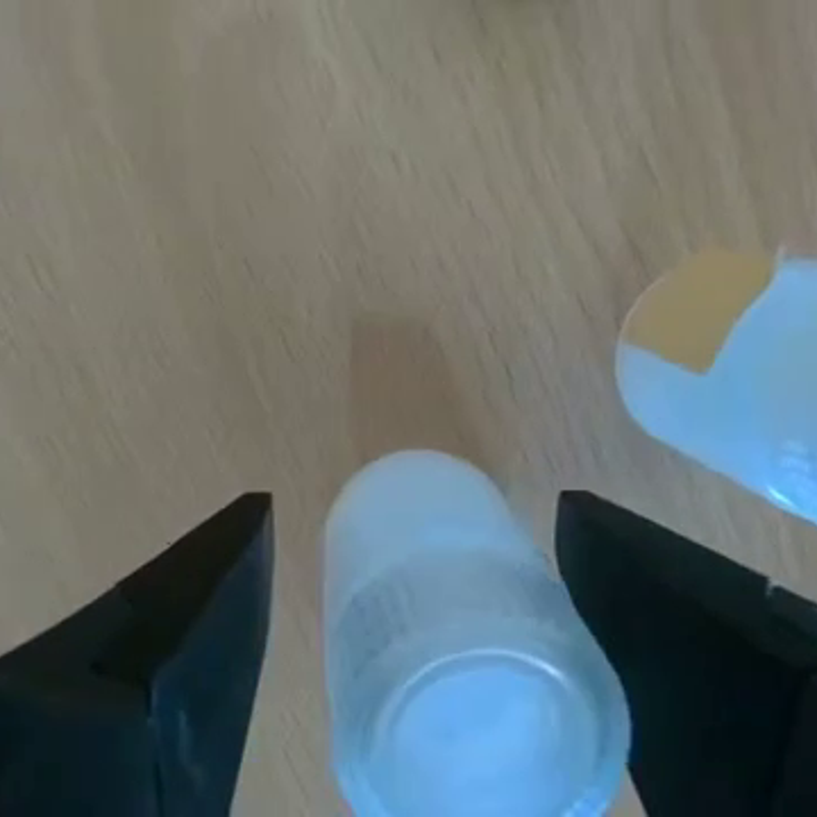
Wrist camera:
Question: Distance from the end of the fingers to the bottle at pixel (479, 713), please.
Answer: 37 mm

